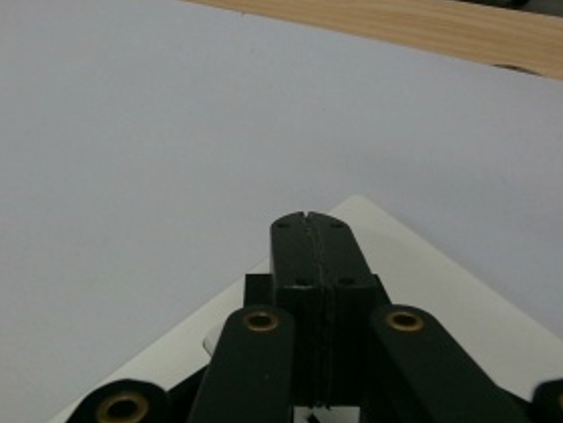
<question>Camera-to-point (529, 150) range? Round it.</question>
<answer>17 centimetres.</answer>
<question>Point (248, 210) is how far from the camera? Round it.</question>
<answer>16 centimetres.</answer>
<question>Of point (57, 317) and point (17, 53), which is a longer way from the camera?</question>
<answer>Point (17, 53).</answer>
